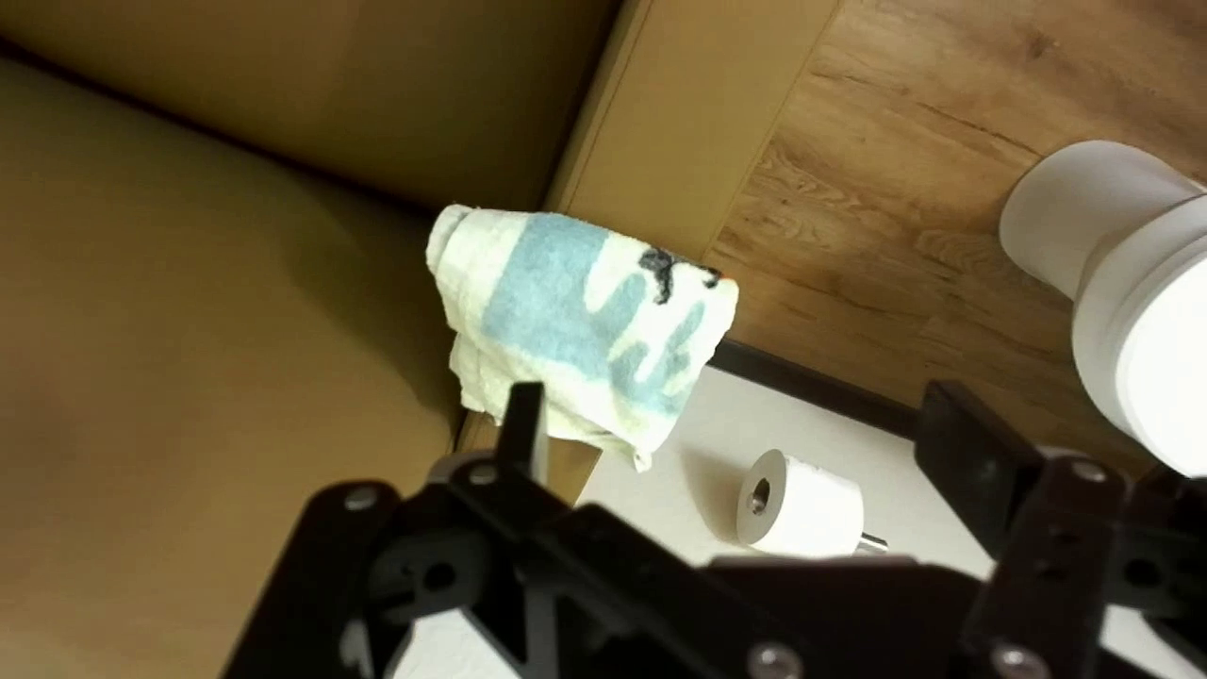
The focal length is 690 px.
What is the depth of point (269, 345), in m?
0.505
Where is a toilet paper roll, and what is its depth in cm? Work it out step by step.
Location: (801, 505)
Edge pixels: (736, 499), (863, 509)
Size in the image = sqrt((863 - 736)^2 + (509 - 499)^2) = 127 px
True size: about 16.0 cm
Depth = focal length * true size / size in the image = 690 * 16.0 / 127 = 86.9 cm
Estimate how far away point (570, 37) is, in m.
0.578
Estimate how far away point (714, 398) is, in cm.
119.8
